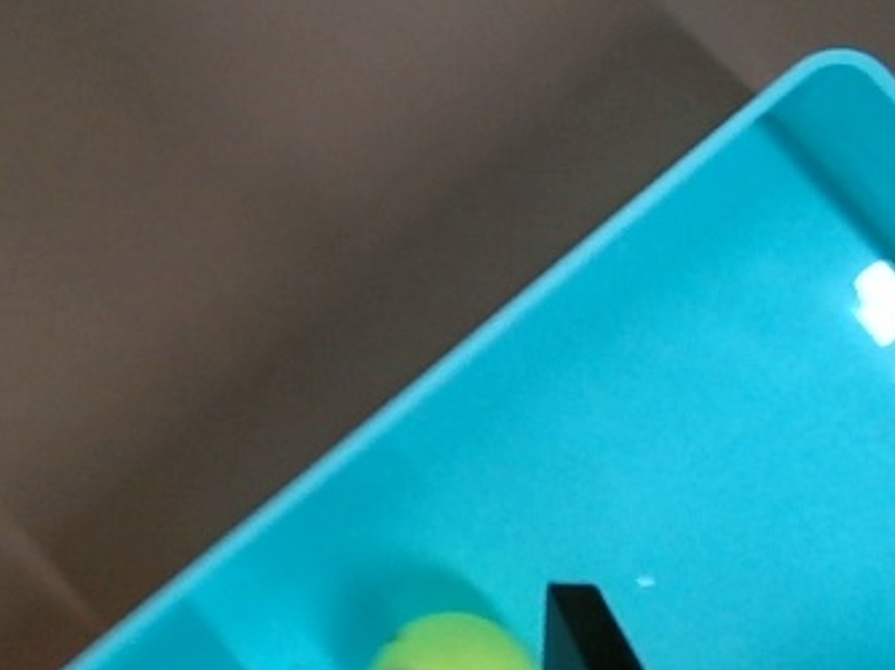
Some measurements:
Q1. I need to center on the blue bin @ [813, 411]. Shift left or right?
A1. right

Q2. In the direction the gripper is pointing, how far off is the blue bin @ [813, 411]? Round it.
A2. about 19 centimeters

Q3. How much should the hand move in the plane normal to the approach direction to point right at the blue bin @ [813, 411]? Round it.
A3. 19 centimeters right; 3 centimeters down

